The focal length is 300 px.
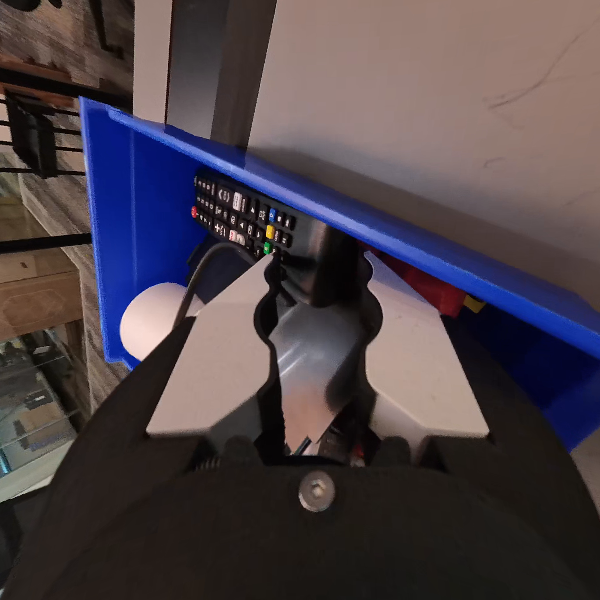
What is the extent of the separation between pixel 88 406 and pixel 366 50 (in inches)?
192.89

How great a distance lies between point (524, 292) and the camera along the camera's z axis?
77mm

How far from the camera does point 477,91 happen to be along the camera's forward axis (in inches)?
5.37

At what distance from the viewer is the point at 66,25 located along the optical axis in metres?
1.740

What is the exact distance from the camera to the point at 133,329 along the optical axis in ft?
0.796

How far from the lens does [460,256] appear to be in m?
0.099

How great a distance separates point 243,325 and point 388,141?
0.148 metres

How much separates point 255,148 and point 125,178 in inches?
3.81

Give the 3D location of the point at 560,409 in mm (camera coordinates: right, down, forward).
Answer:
(103, 43, 112)

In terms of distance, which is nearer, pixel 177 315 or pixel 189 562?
pixel 189 562

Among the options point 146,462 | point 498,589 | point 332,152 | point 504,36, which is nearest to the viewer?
point 498,589

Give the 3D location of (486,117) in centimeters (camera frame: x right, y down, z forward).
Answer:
(9.3, -9.2, 13.7)

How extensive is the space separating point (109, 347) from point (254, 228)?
19.7 centimetres

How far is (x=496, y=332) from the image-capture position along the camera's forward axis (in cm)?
15.7

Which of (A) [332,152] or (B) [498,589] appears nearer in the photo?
(B) [498,589]

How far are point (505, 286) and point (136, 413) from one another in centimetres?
9.4

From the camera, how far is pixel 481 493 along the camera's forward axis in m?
0.049

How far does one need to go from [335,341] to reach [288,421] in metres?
0.053

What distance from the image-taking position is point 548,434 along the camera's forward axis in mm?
59

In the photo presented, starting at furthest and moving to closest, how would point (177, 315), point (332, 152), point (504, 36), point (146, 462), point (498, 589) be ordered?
point (177, 315)
point (332, 152)
point (504, 36)
point (146, 462)
point (498, 589)

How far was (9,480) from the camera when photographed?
3.800 meters

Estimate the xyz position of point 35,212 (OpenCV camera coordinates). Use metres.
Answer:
(-2.598, -0.886, 3.086)
